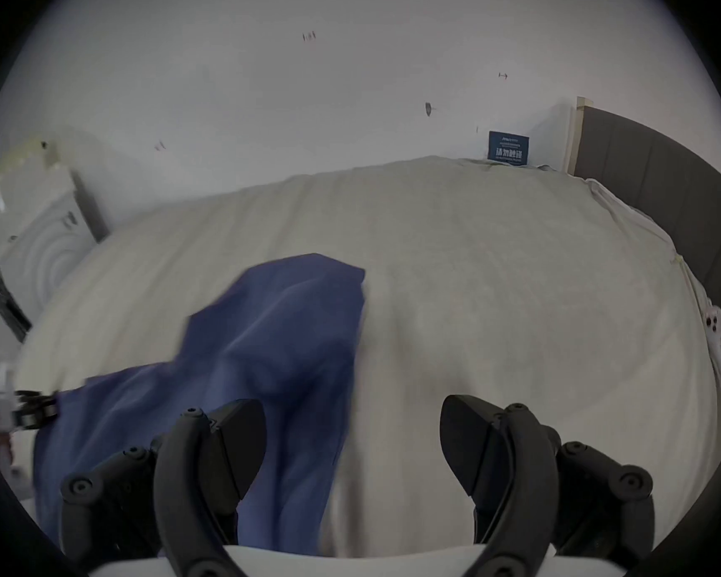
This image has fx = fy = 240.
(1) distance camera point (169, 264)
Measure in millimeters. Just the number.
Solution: 340
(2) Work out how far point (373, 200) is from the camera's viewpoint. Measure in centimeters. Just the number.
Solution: 42.5
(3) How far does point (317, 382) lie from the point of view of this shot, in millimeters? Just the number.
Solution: 138
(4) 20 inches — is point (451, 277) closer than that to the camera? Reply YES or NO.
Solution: YES.
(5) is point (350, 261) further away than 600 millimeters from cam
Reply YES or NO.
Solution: NO.
